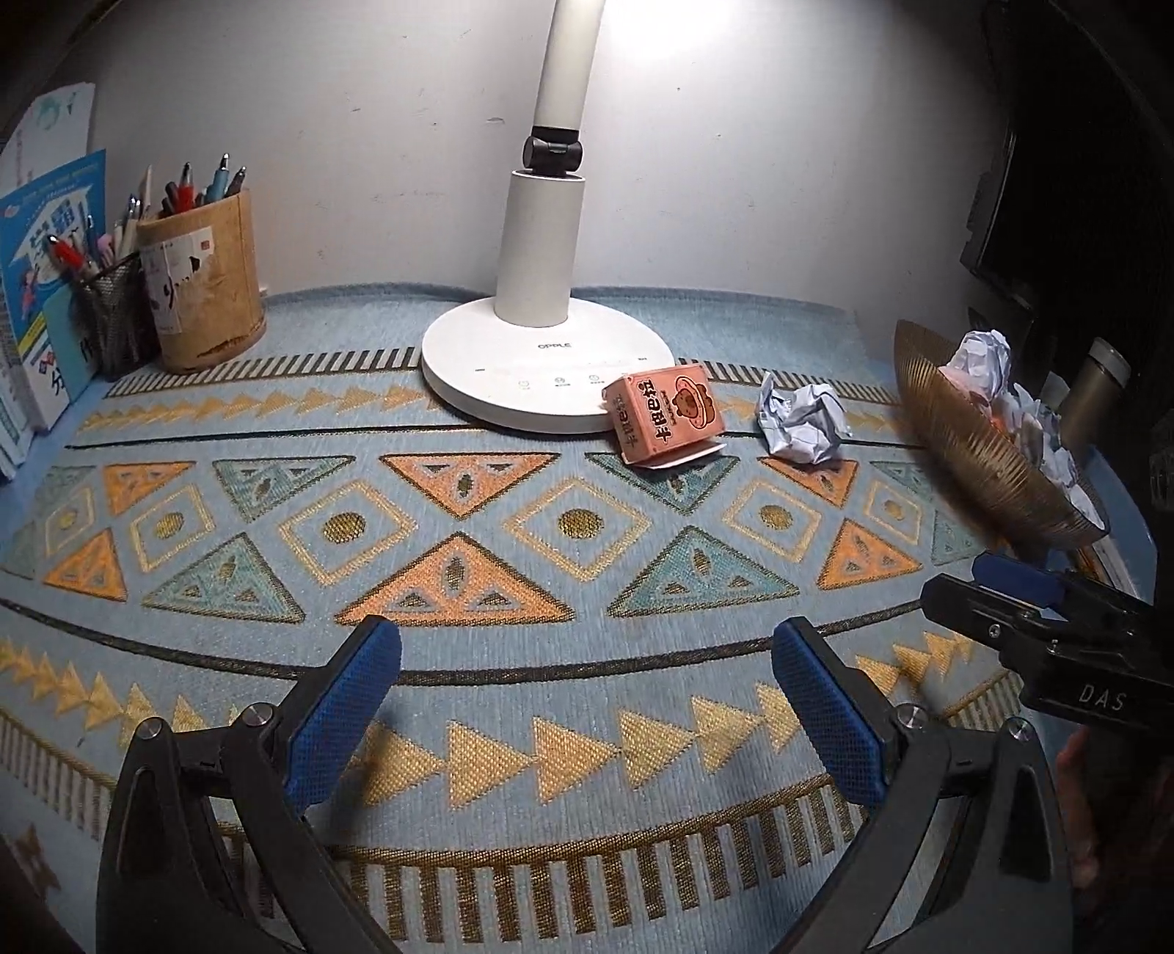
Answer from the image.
Edge to edge, how wide is the pink carton at x=664, y=418?
[A] 8 centimetres [B] 15 centimetres [C] 4 centimetres
[C]
Pick the nearer of the patterned mat at x=513, y=529 and the white desk lamp at x=547, y=352.
[A] the patterned mat [B] the white desk lamp
[A]
Distance, the white desk lamp at x=547, y=352 to the patterned mat at x=513, y=529?
[A] 25 centimetres [B] 12 centimetres [C] 6 centimetres
[B]
